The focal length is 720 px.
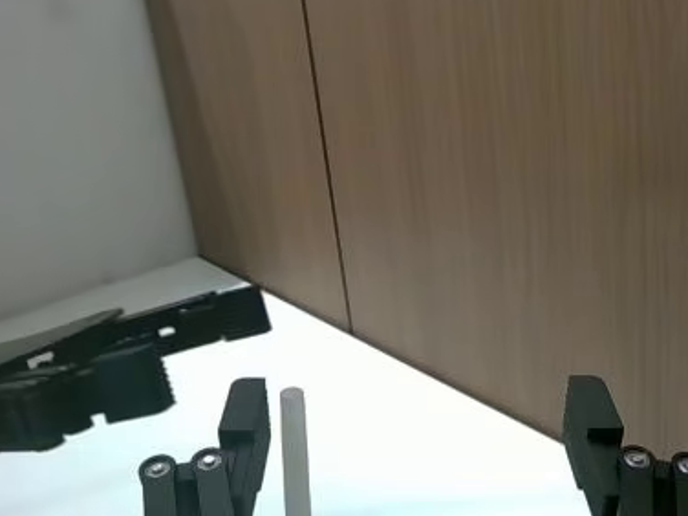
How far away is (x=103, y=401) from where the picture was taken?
201mm

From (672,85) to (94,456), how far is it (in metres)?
0.514

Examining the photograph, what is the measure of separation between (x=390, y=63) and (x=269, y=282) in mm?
383

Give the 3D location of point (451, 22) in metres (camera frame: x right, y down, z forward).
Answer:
(0.073, -0.160, 0.483)

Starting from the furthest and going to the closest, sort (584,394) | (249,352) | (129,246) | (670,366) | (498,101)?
(129,246) > (249,352) > (498,101) > (670,366) > (584,394)

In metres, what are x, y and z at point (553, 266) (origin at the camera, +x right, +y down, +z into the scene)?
(0.142, 0.005, 0.481)

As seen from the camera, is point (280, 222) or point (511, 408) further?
point (280, 222)

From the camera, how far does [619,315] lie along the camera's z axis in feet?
1.467

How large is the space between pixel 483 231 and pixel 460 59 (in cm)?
12.5

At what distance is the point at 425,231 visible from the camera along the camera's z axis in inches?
22.99

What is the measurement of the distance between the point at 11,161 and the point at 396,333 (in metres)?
0.519

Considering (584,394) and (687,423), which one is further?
(687,423)

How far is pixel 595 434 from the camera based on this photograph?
0.150 metres

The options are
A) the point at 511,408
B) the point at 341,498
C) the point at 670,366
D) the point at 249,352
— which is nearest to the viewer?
the point at 670,366

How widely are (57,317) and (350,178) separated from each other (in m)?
0.456

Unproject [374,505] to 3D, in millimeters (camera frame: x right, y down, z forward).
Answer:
(21, 170, 497)

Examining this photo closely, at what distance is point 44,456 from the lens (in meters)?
0.617

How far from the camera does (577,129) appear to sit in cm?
42.5

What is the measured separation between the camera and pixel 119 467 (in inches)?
23.02

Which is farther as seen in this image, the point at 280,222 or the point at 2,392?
the point at 280,222

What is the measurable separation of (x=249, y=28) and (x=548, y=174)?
37.7 centimetres

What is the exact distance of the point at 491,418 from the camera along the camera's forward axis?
0.571 m

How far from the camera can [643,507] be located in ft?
0.445
